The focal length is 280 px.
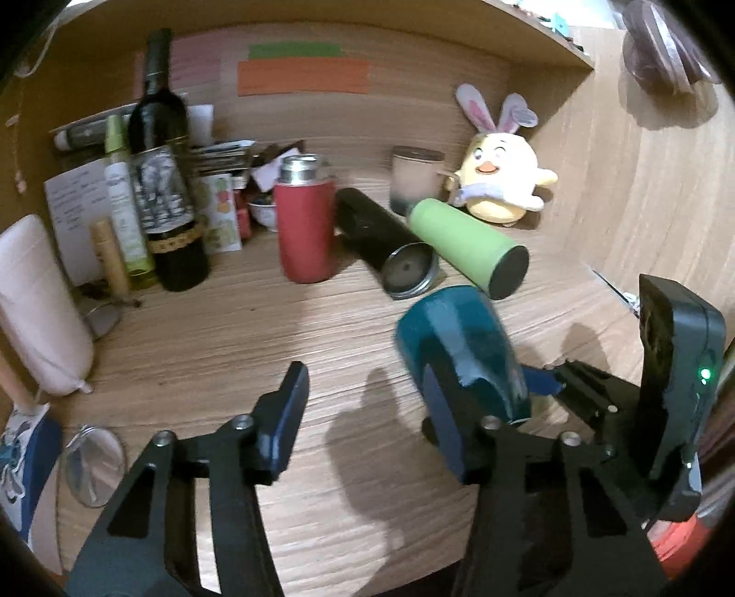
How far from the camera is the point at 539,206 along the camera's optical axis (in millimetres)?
392

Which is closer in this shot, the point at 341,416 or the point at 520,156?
the point at 341,416

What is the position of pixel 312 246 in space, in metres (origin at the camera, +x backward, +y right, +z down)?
(-0.268, -0.051, -0.052)

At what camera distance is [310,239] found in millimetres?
263

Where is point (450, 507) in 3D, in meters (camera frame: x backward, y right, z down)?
(-0.122, 0.048, 0.117)

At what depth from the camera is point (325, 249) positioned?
27.7 centimetres

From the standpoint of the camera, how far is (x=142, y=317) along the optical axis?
22.8cm

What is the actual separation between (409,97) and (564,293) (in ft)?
1.330

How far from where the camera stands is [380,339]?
23.1 cm

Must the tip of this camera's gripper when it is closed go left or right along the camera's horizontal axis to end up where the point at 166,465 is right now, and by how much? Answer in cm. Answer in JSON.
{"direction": "left", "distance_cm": 5.6}

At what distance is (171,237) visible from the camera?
22.9 centimetres

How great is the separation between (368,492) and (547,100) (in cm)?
60.5

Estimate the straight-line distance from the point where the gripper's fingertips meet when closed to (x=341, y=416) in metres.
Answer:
0.061

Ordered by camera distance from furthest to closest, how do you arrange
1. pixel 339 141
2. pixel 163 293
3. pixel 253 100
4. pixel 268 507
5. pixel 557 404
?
pixel 339 141
pixel 253 100
pixel 163 293
pixel 557 404
pixel 268 507

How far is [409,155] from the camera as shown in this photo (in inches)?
16.43

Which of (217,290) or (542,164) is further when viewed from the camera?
(542,164)

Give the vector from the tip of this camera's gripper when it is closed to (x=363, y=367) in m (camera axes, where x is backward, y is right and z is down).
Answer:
(-0.076, -0.001, 0.016)

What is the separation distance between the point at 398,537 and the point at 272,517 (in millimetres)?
70

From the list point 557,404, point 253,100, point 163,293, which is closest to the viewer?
point 557,404

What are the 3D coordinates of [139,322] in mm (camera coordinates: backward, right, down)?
(-221, -233, 24)

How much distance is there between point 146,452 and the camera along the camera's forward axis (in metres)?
0.057

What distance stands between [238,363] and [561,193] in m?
0.543

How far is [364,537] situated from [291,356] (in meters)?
0.142

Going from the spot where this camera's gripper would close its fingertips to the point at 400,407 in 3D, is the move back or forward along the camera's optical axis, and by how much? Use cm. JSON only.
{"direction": "forward", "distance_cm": 4.8}

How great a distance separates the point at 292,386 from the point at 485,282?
0.719 feet

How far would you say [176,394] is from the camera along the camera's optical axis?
16.8cm

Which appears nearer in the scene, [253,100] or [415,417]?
[415,417]
